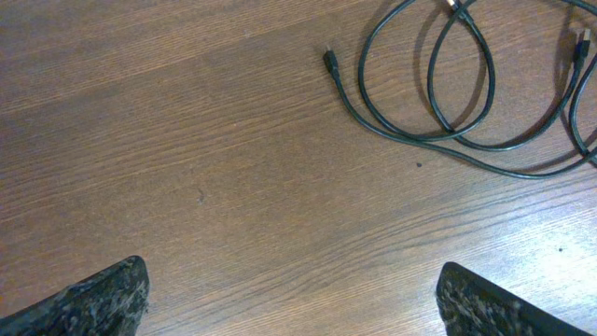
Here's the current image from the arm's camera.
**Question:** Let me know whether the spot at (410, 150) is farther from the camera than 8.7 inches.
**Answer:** yes

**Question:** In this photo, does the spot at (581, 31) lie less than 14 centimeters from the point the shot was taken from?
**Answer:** no

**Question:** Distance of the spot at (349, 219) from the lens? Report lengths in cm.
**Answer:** Approximately 32 centimeters.

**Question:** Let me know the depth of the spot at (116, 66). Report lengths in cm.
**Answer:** Approximately 32 centimeters.

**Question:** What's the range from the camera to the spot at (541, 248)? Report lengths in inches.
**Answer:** The camera is 13 inches from the spot at (541, 248).

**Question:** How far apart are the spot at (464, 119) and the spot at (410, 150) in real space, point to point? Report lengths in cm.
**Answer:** My estimate is 7 centimeters.

